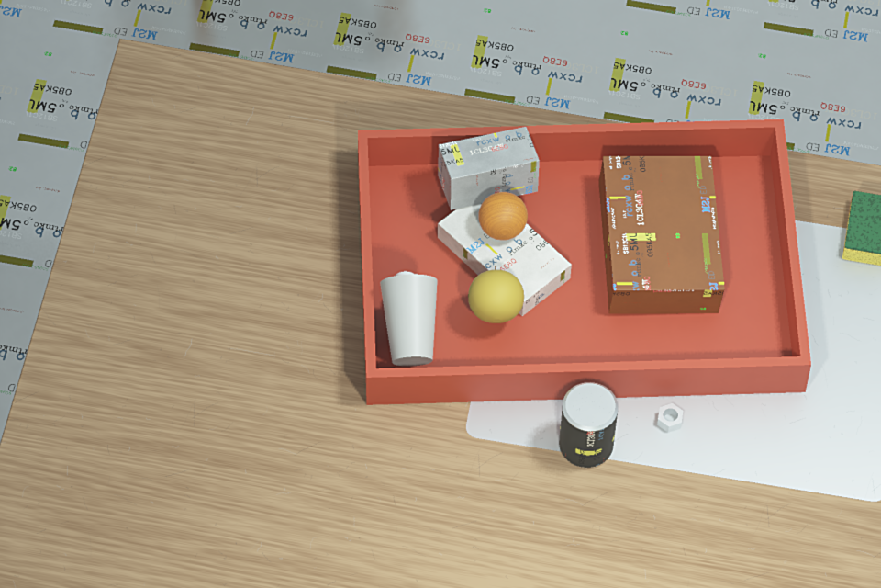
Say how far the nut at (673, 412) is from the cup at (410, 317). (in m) 0.38
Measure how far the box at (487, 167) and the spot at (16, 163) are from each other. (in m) 1.38
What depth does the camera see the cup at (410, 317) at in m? 4.64
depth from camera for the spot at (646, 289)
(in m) 4.71
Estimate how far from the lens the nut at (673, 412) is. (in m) 4.68
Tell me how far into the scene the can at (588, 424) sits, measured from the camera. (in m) 4.56
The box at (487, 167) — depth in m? 4.76
